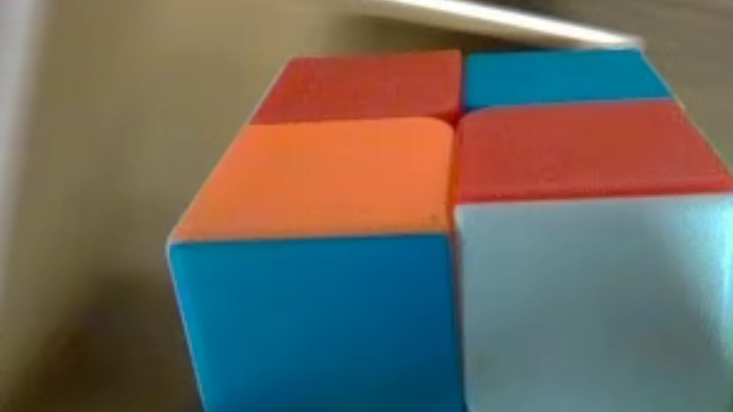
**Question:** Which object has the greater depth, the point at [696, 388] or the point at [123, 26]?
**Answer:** the point at [123, 26]

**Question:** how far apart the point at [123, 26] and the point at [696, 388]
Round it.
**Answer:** 30 cm

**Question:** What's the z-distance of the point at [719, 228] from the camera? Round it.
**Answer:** 7 cm

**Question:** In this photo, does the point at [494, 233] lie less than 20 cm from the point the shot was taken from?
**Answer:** yes

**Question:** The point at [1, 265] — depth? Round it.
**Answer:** 28 cm

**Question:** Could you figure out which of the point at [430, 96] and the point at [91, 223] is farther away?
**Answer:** the point at [91, 223]

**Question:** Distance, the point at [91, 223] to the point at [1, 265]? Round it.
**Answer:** 6 cm

